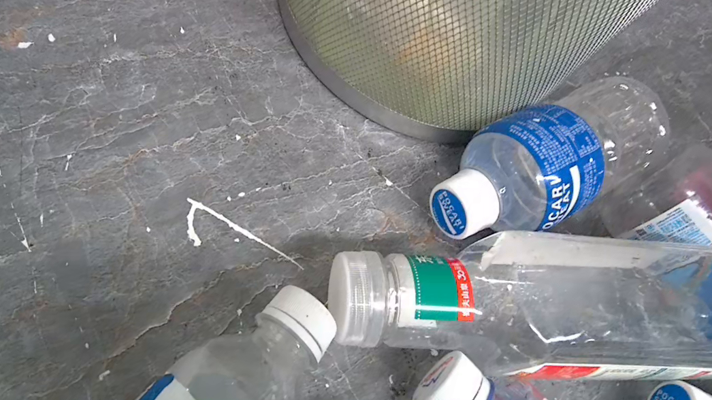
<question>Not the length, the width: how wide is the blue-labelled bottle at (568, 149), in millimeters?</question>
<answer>59 mm</answer>
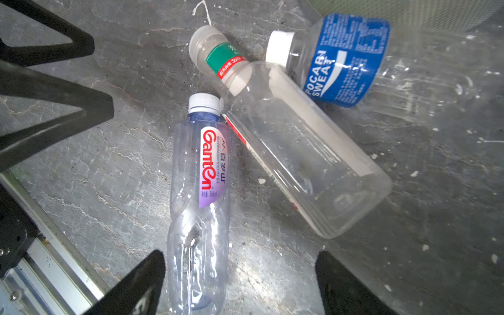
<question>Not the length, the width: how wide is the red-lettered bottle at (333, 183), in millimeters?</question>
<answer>59 mm</answer>
